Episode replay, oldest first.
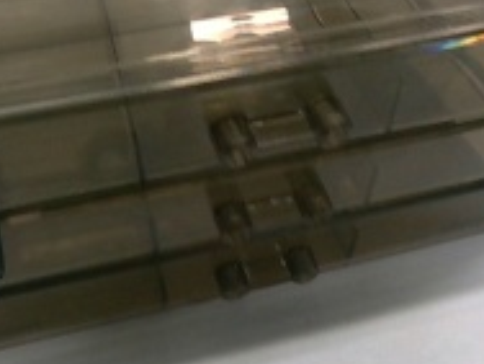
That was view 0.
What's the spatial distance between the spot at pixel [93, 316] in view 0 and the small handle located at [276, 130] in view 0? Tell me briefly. approx 0.096 m
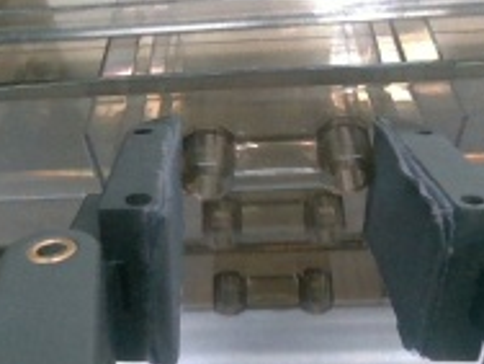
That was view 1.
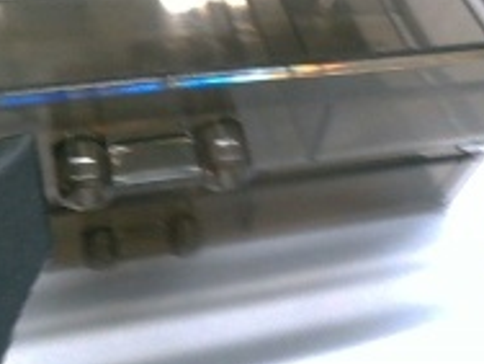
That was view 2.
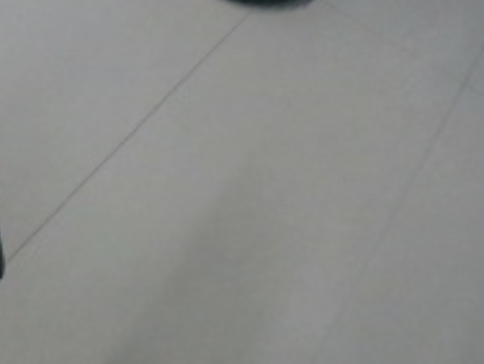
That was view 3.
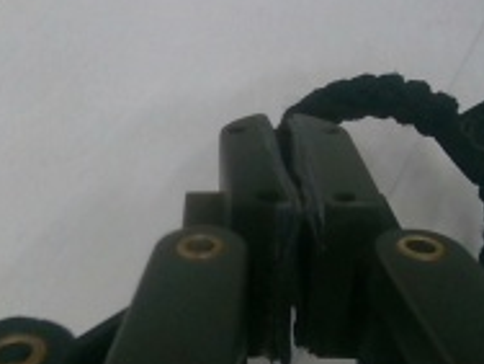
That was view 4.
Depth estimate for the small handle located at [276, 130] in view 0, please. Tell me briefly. Looks like 0.149 m.
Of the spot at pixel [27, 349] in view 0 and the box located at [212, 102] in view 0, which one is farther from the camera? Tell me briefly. The spot at pixel [27, 349] in view 0, by depth.
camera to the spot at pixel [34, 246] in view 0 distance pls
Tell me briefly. Close to 0.159 m.
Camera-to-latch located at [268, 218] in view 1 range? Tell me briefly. Close to 0.137 m.
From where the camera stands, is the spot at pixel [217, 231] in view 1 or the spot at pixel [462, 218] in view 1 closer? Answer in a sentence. It looks like the spot at pixel [462, 218] in view 1 is nearer.
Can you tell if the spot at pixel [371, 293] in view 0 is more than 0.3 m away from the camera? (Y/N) N.
